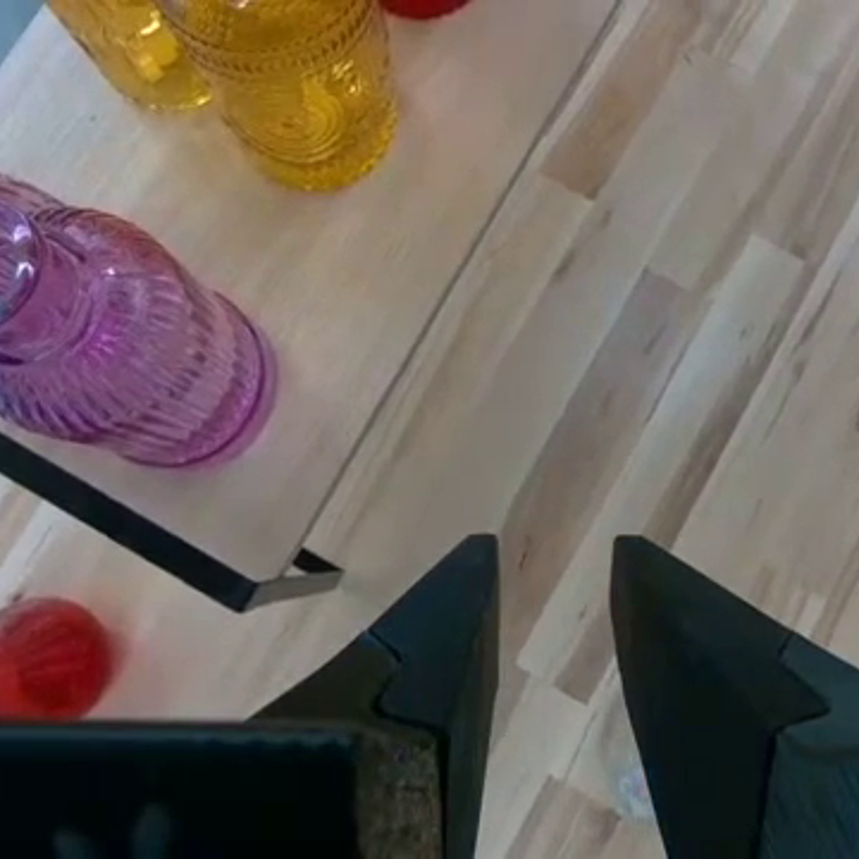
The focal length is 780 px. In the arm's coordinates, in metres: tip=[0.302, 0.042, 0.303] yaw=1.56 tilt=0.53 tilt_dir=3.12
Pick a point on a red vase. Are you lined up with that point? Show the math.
Red vase: pixel (29, 671)
Spot straight below the gripper: (513, 578)
Offset right in the image ≈ -0.219 m
Offset up in the image ≈ -0.040 m
Image right, in the arm's axes = (cos(yaw), sin(yaw)) = (cos(1.56), sin(1.56)) = (0.011, 1.000)
Image up, in the arm's axes = (-sin(yaw), cos(yaw)) = (-1.000, 0.011)
Move = offset right × image right + offset up × image up = -0.219 × (0.011, 1.000) + (-0.040) × (-1.000, 0.011) = (0.038, -0.219) m
Goal = tip + move = (0.302, 0.042) + (0.038, -0.219) = (0.340, -0.177) m
Distance to move = √(0.038² + (-0.219)²) = 0.222 m
Lined up (within 0.02 m)? 0.222 ≥ 0.02, so no
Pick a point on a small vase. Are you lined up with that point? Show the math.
Small vase: pixel (110, 356)
Spot straight below the gripper: (513, 578)
Offset right in the image ≈ -0.103 m
Offset up in the image ≈ 0.053 m
Image right, in the arm's axes = (cos(yaw), sin(yaw)) = (cos(1.56), sin(1.56)) = (0.011, 1.000)
Image up, in the arm's axes = (-sin(yaw), cos(yaw)) = (-1.000, 0.011)
Move = offset right × image right + offset up × image up = -0.103 × (0.011, 1.000) + 0.053 × (-1.000, 0.011) = (-0.054, -0.102) m
Goal = tip + move = (0.302, 0.042) + (-0.054, -0.102) = (0.248, -0.060) m
Distance to move = √((-0.054)² + (-0.102)²) = 0.115 m
Lined up (within 0.02 m)? 0.115 ≥ 0.02, so no
